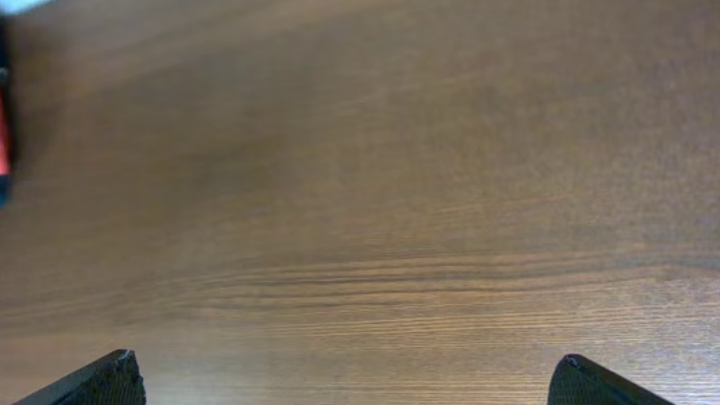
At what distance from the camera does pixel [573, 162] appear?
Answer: 337 millimeters.
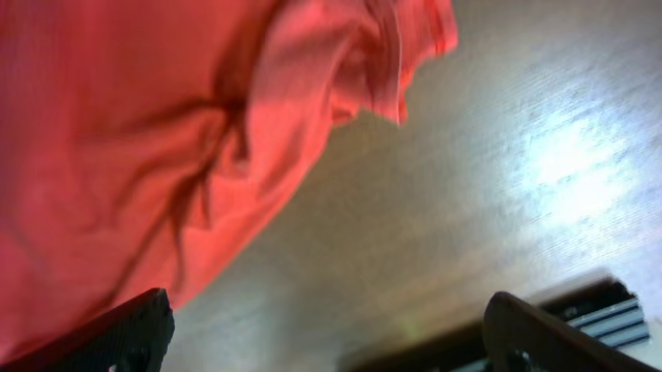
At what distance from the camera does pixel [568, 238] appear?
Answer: 284 millimeters.
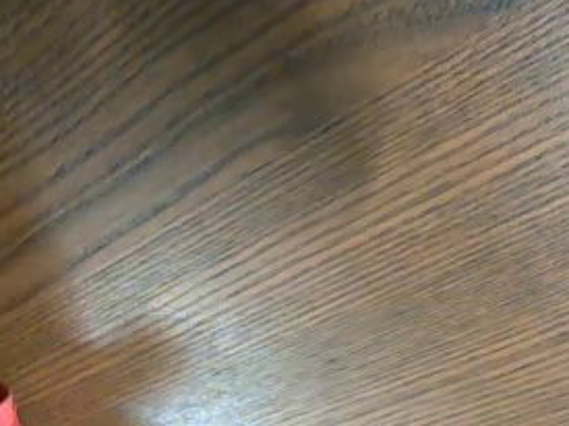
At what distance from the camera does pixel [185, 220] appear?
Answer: 149 millimeters.
